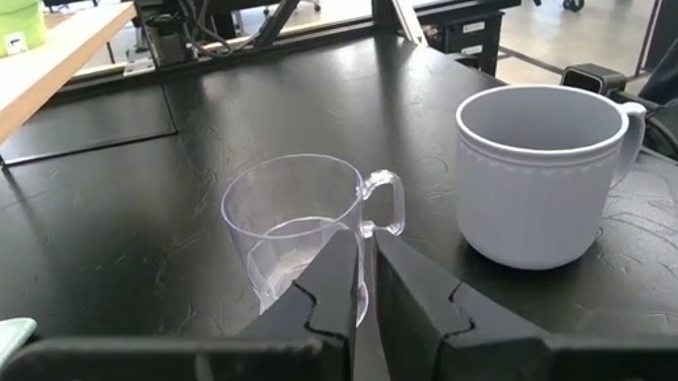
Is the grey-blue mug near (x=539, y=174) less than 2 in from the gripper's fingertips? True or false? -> False
